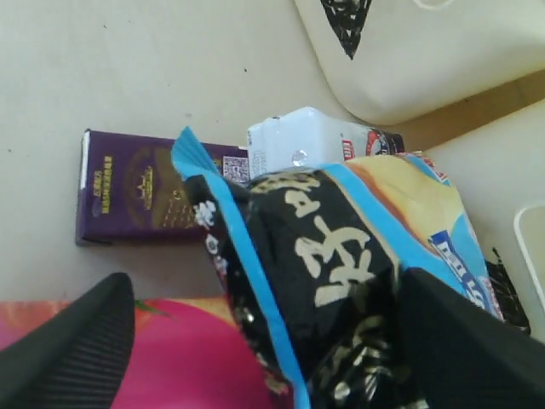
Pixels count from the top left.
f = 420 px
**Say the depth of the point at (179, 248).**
About 22.3 centimeters.

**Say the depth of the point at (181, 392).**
About 14.8 centimeters.

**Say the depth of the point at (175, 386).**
About 14.7 centimeters.

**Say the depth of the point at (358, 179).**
About 14.3 centimeters.

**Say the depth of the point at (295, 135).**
About 19.0 centimeters.

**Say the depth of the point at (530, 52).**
About 19.9 centimeters.

